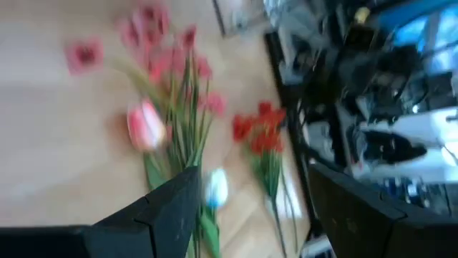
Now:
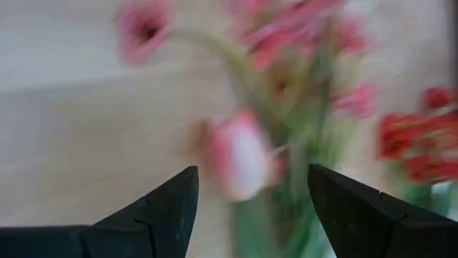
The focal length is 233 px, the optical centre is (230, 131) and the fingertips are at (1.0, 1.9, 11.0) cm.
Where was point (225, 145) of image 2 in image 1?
[140, 117]
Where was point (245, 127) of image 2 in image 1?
[150, 109]
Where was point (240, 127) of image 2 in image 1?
[147, 108]
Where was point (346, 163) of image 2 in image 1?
[210, 138]
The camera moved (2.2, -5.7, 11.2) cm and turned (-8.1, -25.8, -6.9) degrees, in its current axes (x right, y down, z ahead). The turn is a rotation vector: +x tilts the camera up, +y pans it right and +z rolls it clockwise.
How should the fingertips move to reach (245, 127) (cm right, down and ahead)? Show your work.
Same point in image 1: (150, 109)
Lens distortion: small
Corrected for the turn = (150, 109) rotated by (8.1, 25.8, 6.9) degrees = (262, 73)
Disparity in y = 73 - 127 = -54 px
Pixels from centre = 73 - 131 = -58 px
Depth = (focal length × move down - pixels from centre × move ahead) / disparity = (233 × (-5.7) - (-58) × 11.2) / (-54) = (-1328.1 - (-649.6)) / (-54) = -678.5 / (-54) = 12.6 cm
Right of the camera = (x - centre x) × depth / focal length = (245 - 230) × 12.6 / 233 = 0.8 cm
Down from the camera = (y - centre y) × depth / focal length = (127 - 131) × 12.6 / 233 = -0.2 cm
Offset = (right, down, depth) - fingertips = (0.8, -0.2, 12.6) - (1.0, 1.9, 11.0) = (-0.2, -2.1, 1.6) cm
Is that point where the fingertips would close? no
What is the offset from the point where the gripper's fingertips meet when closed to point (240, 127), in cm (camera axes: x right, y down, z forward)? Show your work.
Same point in image 1: (147, 108)
Lens distortion: small
Corrected for the turn = (147, 108) rotated by (8.1, 25.8, 6.9) degrees = (260, 72)
Disparity in y = 72 - 127 = -55 px
Pixels from centre = 72 - 131 = -59 px
Depth = (focal length × move down - pixels from centre × move ahead) / disparity = (233 × (-5.7) - (-59) × 11.2) / (-55) = (-1328.1 - (-660.8)) / (-55) = -667.3 / (-55) = 12.1 cm
Right of the camera = (x - centre x) × depth / focal length = (240 - 230) × 12.1 / 233 = 0.5 cm
Down from the camera = (y - centre y) × depth / focal length = (127 - 131) × 12.1 / 233 = -0.2 cm
Offset = (right, down, depth) - fingertips = (0.5, -0.2, 12.1) - (1.0, 1.9, 11.0) = (-0.5, -2.1, 1.1) cm
Is that point where the fingertips would close? no
